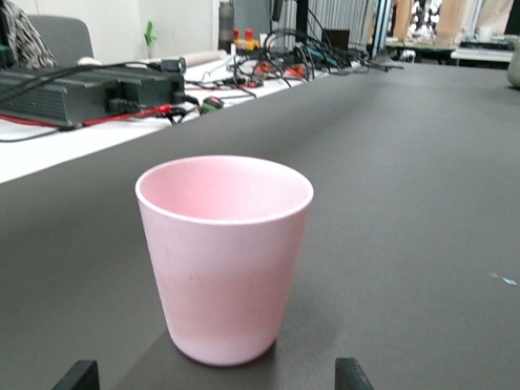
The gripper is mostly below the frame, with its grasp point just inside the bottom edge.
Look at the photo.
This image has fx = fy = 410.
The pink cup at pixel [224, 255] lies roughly 5.6 cm from the fingertips.
